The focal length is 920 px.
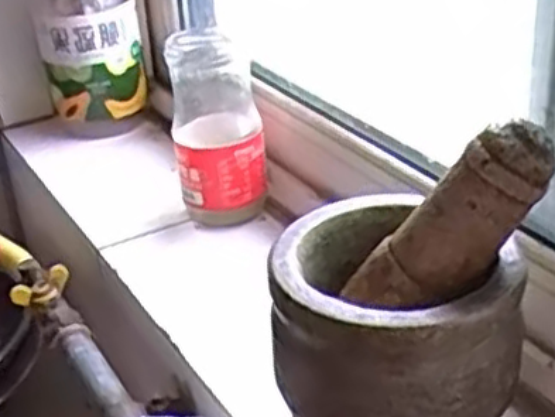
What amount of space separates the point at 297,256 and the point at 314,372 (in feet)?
0.176

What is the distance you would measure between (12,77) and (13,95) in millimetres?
23

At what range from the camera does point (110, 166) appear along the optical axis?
0.795 metres

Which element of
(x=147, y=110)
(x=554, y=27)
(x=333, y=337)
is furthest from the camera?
(x=147, y=110)

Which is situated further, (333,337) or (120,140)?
(120,140)

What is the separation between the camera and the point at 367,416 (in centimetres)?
36.4

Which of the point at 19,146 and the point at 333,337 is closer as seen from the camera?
the point at 333,337

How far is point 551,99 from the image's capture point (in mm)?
441

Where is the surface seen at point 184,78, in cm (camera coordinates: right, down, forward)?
(-6.0, -8.4, 59.5)

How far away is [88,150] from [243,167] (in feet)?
0.808

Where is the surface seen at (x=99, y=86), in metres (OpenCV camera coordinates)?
(-0.150, -0.102, 0.774)

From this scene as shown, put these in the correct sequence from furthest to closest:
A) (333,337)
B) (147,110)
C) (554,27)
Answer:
(147,110) → (554,27) → (333,337)

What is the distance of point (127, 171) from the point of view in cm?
79.1

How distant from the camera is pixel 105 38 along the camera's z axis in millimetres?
745

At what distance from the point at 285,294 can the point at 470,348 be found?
0.074m

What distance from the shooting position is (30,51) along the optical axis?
81.2 cm

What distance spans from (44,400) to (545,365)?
1.183 ft

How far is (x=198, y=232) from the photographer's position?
0.640 m

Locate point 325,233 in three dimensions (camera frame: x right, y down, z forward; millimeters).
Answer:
(22, 12, 418)

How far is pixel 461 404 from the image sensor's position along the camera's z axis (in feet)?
1.177

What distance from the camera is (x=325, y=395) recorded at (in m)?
0.371

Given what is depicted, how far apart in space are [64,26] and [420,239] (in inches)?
17.70
